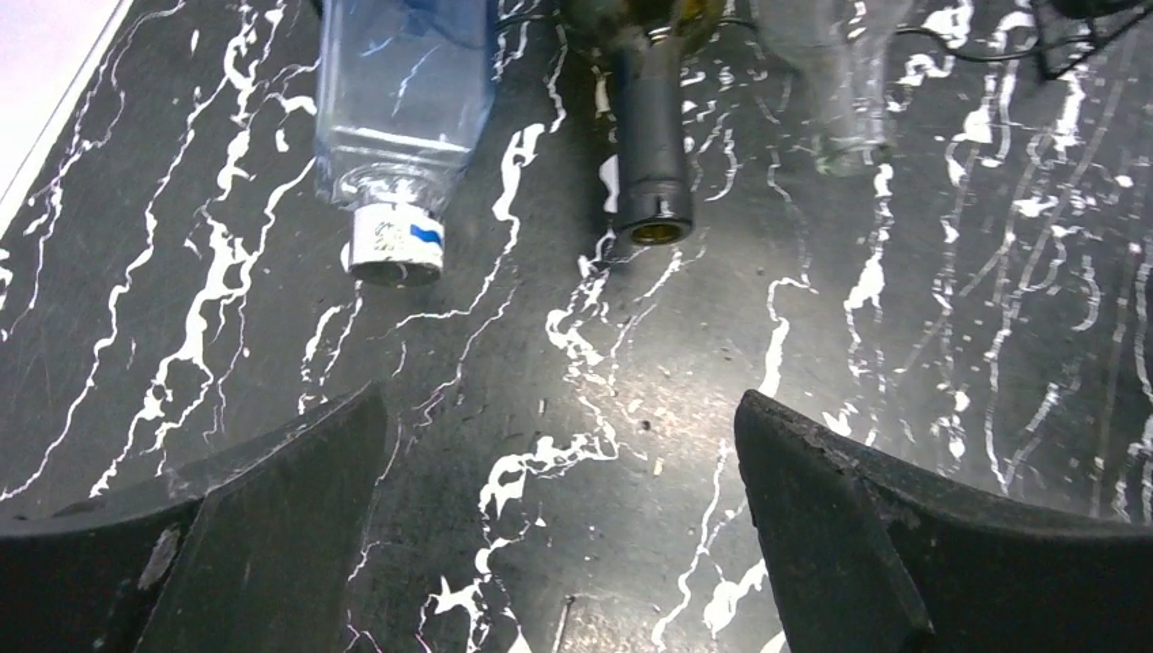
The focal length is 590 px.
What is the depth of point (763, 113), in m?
0.294
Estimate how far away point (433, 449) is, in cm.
25.3
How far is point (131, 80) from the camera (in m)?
0.278
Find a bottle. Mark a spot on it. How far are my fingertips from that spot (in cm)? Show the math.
Where the fingertips would meet: at (556, 402), depth: about 14.9 cm
Bottle: at (405, 48), depth: about 20.6 cm
Forward = object depth - fingertip depth = 20.6 - 14.9 = 5.7 cm
Right of the fingertips: about -5.4 cm
Down from the fingertips: about -11.8 cm
Straight-line distance = sqrt(forward^2 + right^2 + down^2) = sqrt(5.7^2 + (-5.4)^2 + (-11.8)^2) = 14.2 cm
